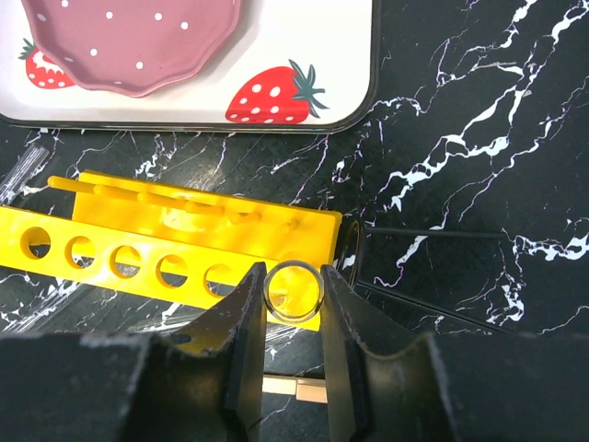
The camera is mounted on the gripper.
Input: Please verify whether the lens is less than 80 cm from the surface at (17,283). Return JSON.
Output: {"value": true}
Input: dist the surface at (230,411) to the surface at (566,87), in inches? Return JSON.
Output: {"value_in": 14.2}
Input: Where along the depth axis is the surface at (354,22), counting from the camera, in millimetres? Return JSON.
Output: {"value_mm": 301}
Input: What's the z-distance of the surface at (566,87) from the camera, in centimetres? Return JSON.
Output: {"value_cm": 29.4}
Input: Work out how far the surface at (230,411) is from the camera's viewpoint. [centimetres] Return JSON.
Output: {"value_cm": 6.0}
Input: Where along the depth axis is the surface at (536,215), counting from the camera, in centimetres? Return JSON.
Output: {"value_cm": 29.7}
